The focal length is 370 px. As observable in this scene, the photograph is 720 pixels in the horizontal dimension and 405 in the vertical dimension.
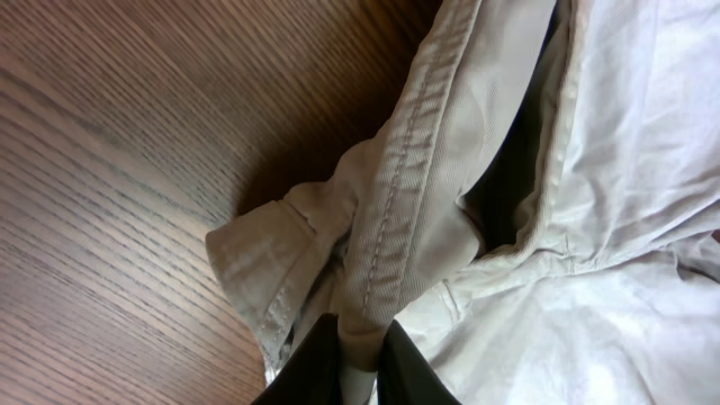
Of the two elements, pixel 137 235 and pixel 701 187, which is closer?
pixel 137 235

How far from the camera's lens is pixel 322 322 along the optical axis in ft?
0.281

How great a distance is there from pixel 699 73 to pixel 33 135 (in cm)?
38.4

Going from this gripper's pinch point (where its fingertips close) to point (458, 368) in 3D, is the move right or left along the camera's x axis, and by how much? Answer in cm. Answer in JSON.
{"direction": "right", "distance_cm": 7.0}

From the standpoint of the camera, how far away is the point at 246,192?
8.20 inches

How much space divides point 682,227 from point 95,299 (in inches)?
15.63

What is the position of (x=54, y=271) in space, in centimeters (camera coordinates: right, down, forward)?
(-17.1, 3.8, 20.1)

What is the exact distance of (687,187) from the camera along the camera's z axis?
0.254 meters

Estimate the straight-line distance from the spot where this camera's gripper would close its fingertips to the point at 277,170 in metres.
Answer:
0.132

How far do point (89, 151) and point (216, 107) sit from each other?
0.222 feet

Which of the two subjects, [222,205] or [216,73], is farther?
[222,205]

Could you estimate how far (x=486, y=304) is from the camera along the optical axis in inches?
9.67

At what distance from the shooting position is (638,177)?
243mm

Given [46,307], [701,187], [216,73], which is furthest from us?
[701,187]

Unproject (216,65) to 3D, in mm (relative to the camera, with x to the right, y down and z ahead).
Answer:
(-73, -69, 183)

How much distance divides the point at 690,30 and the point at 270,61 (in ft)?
0.823

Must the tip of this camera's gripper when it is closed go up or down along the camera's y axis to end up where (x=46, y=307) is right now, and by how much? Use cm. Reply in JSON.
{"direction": "down", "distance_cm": 2.6}

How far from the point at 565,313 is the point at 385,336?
24.9 cm

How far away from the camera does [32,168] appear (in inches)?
7.17

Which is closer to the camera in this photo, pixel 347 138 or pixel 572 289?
pixel 347 138

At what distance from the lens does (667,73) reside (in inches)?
8.90

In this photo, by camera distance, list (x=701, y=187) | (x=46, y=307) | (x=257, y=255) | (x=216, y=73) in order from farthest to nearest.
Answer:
1. (x=701, y=187)
2. (x=46, y=307)
3. (x=216, y=73)
4. (x=257, y=255)

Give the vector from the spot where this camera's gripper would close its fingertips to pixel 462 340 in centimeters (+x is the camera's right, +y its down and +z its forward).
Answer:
(7.1, 6.0, 15.5)

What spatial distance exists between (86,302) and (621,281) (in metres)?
0.362

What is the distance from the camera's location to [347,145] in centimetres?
21.1

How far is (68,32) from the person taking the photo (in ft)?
0.546

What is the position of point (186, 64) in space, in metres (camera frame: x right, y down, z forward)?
(-0.087, -0.069, 0.180)
